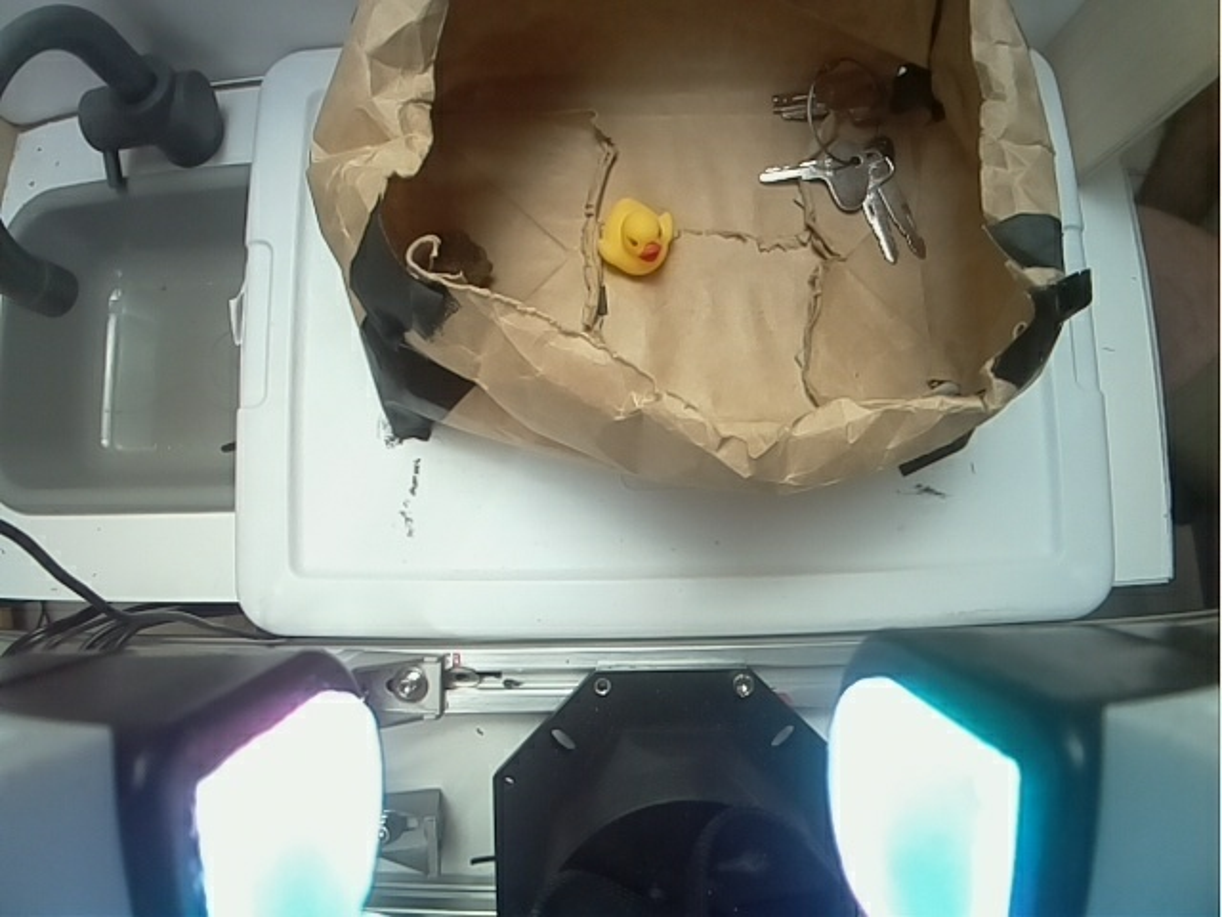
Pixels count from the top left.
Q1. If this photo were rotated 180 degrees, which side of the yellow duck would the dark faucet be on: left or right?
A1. Right

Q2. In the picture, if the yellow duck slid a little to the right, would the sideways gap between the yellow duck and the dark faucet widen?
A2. Yes

